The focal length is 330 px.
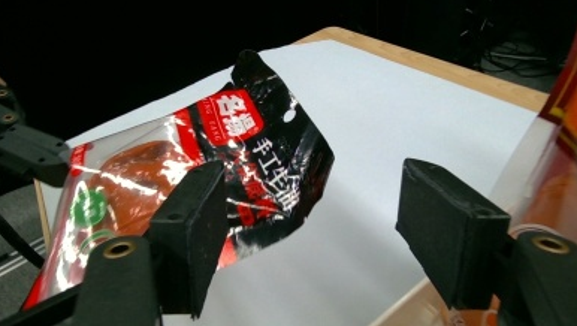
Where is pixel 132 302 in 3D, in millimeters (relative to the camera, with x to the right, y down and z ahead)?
(-25, 22, 51)

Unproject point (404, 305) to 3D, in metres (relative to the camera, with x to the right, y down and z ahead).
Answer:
(0.070, 0.086, 0.196)

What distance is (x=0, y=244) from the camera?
1.23 m

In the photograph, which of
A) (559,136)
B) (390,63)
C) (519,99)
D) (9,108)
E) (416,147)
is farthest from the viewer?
(390,63)

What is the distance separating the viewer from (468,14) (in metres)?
1.50

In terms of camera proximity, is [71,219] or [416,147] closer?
[71,219]

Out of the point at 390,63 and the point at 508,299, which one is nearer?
the point at 508,299

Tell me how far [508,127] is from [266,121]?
12.86 inches

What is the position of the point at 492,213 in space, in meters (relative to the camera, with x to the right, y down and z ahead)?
(0.043, 0.011, 0.069)

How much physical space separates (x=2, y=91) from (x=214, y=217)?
0.657 ft

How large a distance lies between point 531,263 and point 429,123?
1.174 ft

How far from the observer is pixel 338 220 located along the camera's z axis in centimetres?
30.6

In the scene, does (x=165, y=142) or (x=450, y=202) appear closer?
(x=450, y=202)

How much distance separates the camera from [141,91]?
3.753ft

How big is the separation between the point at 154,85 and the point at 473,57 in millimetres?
1495

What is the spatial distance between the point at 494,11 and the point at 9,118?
79.50 inches

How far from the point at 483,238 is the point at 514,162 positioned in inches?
4.76

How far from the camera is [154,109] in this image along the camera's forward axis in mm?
497

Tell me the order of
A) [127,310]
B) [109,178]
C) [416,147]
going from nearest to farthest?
1. [127,310]
2. [109,178]
3. [416,147]

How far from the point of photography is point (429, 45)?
4.938ft

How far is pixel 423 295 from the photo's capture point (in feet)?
0.67

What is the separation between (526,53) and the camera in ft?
5.41

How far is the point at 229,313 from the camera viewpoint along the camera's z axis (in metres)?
0.26
